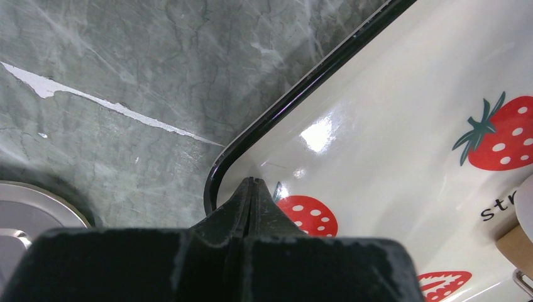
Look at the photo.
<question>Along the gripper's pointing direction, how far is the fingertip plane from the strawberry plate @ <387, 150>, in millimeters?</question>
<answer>Still 17 mm.</answer>
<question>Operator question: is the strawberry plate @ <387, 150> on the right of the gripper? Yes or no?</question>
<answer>Yes</answer>
